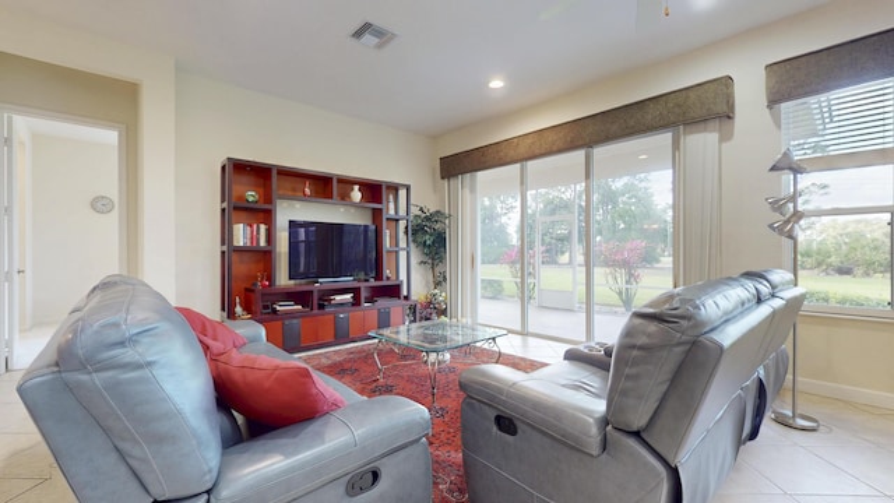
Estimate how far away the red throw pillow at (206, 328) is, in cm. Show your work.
Edges: (175, 307), (236, 349)
True span ≈ 38.7 cm
Apparent span = √((236 − 175)² + (349 − 307)²) = 74 px
Focal length ≈ 380 px
Distance from the camera = focal length × true span ÷ apparent span = 380 × 38.7 ÷ 74 = 198.7 cm
